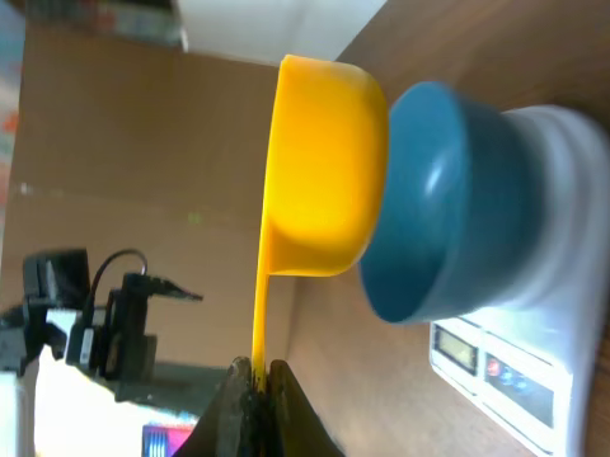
In the wrist view, how should the gripper be shifted to sit in line with the yellow scoop at (327, 158)? Report lengths in centimeters. Reply in plain English. Answer: Needs 1.6 cm right and 4.3 cm up to point at the yellow scoop at (327, 158).
Work out how far left or right the scale at (514, 351) is from the claw. Report lengths in centimeters. Tell me briefly. Answer: Best guess: 16.5 cm right.
how far in front of the tool tip is the scale at (514, 351), along the approach
Report lengths in centimeters. Tell me briefly. Answer: 14.4 cm along the approach axis.
what depth is the yellow scoop at (327, 158) at
Report lengths in centimeters. Answer in a sentence. Answer: It's about 10.9 cm away.
